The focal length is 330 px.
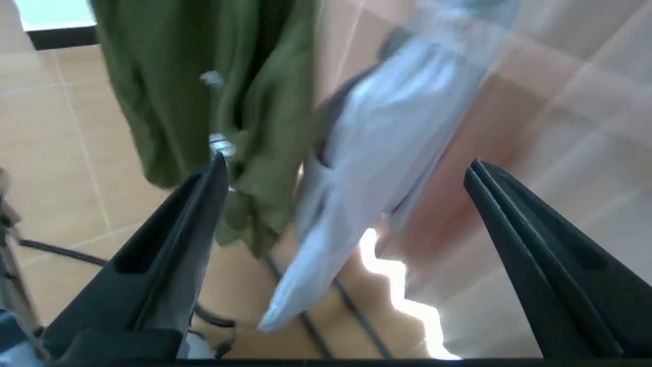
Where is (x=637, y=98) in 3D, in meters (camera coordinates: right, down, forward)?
(0.415, -0.115, 0.434)

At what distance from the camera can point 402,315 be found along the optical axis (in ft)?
3.474

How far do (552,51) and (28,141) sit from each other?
1.666 meters

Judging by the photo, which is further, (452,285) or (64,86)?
(64,86)

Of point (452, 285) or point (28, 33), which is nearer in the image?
point (452, 285)

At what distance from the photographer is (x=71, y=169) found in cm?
122.2

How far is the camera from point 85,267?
1.036 meters

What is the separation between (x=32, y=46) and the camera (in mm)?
1541

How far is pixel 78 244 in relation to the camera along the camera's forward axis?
1072 mm

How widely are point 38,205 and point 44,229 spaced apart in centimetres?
10.7

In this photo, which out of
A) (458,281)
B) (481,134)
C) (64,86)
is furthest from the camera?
(64,86)

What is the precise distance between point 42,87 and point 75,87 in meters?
0.126

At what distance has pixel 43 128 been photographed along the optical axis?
4.272 feet

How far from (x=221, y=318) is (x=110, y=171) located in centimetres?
72.9

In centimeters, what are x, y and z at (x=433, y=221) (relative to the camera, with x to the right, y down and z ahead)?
(28.4, 9.6, 86.0)

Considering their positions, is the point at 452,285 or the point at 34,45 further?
the point at 34,45

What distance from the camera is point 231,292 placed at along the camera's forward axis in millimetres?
1017

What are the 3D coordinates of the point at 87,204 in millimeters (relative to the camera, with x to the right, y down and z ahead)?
(-833, 68, 1156)

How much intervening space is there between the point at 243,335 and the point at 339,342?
28.2 cm

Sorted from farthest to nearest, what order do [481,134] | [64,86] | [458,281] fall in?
[64,86], [458,281], [481,134]

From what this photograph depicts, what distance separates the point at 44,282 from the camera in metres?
0.991

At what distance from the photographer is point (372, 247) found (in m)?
1.176

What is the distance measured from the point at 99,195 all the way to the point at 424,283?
45.67 inches
